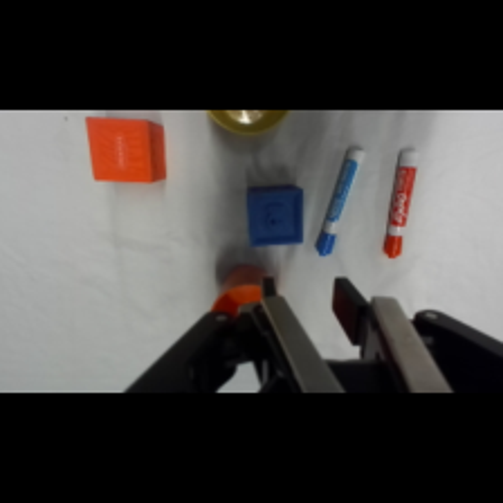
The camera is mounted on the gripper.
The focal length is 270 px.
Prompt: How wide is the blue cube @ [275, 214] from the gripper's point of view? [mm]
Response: 54

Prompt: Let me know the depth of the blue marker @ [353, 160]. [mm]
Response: 303

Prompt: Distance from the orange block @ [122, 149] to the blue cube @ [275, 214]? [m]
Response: 0.160

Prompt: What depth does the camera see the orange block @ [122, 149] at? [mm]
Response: 257

